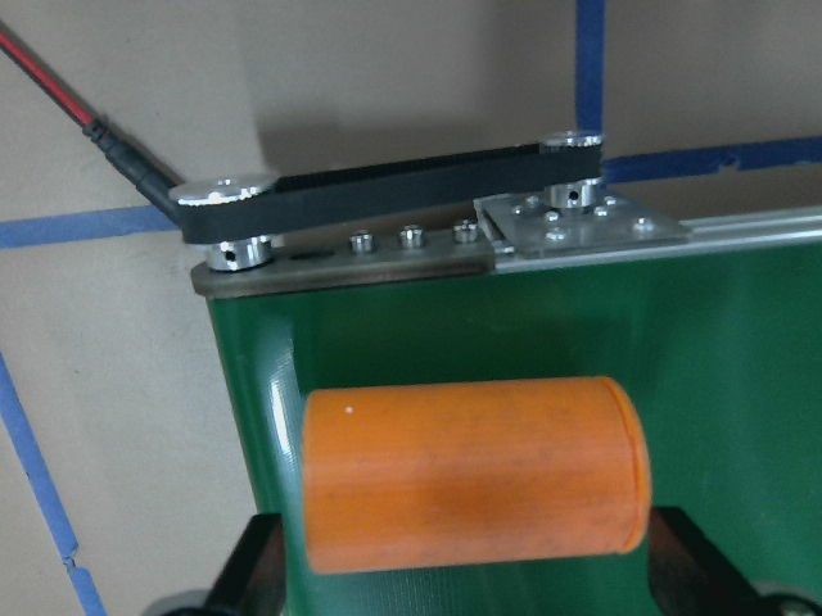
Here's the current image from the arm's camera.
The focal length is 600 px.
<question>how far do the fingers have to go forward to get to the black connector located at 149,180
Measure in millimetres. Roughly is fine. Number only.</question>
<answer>58</answer>
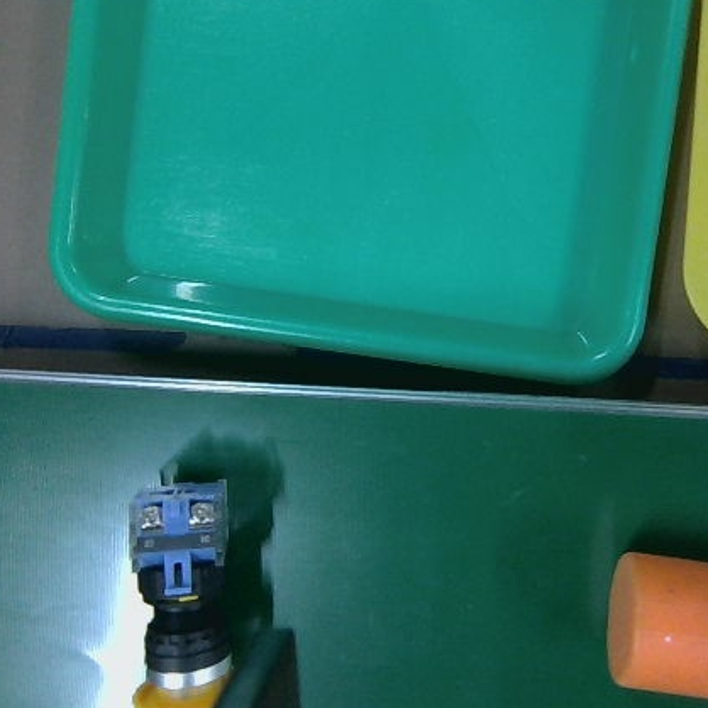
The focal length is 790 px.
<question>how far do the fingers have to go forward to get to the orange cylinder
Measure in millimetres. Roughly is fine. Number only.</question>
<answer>97</answer>
